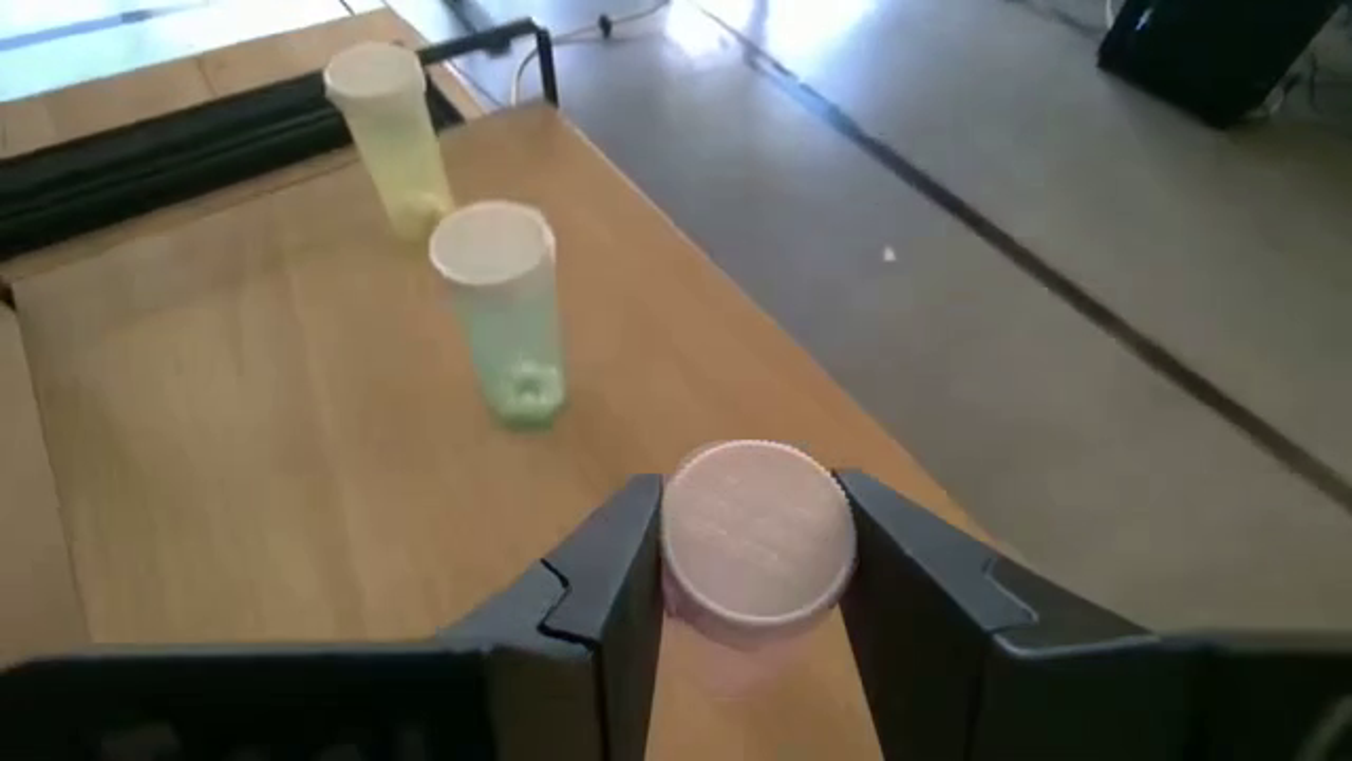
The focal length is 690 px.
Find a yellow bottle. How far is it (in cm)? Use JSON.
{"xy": [396, 132], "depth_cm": 20.2}
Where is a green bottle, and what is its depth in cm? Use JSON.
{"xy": [503, 309], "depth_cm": 15.9}
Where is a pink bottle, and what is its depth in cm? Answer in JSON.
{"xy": [759, 535], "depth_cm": 9.1}
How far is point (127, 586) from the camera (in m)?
0.167
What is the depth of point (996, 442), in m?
1.354
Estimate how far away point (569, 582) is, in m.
0.069
